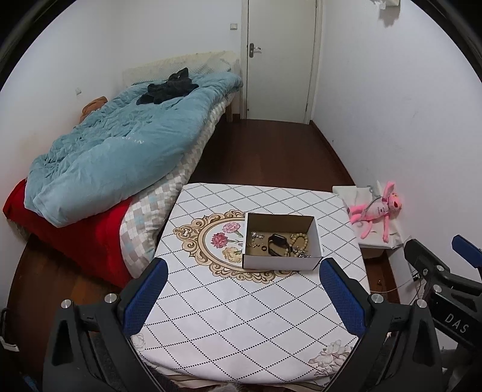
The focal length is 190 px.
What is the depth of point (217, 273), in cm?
41.9
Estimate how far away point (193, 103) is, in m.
0.95
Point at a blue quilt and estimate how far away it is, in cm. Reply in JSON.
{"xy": [114, 145], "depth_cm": 48.8}
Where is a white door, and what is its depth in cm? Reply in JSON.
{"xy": [280, 60], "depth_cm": 167.1}
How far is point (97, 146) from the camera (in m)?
0.49
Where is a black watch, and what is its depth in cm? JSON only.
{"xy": [279, 243], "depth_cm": 47.1}
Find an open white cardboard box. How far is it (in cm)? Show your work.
Position in the image: (313, 229)
Edge pixels: (280, 270), (283, 214)
Size in the image = sqrt((283 - 280)^2 + (270 - 214)^2) = 56 px
Actual size: about 13.9 cm
Depth = focal length * actual size / size in the image = 190 * 13.9 / 56 = 47.2 cm
